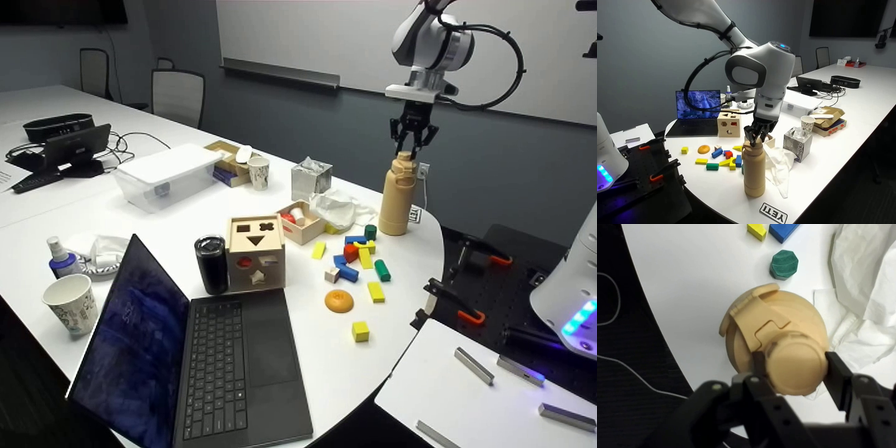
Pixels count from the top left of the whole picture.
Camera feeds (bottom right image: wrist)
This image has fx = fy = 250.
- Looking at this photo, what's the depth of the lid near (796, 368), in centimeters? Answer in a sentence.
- Looking through the camera, the lid near (796, 368) is about 15.7cm away.
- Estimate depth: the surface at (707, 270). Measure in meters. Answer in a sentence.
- The surface at (707, 270) has a depth from the camera of 0.424m.
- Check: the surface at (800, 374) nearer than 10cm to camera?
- Nope
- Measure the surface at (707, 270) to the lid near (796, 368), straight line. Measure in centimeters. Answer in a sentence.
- The segment joining the surface at (707, 270) and the lid near (796, 368) has a length of 31.2cm.
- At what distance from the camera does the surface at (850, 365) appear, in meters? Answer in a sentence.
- The camera is separated from the surface at (850, 365) by 0.432m.
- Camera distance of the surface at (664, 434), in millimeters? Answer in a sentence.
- The range from the camera to the surface at (664, 434) is 88mm.
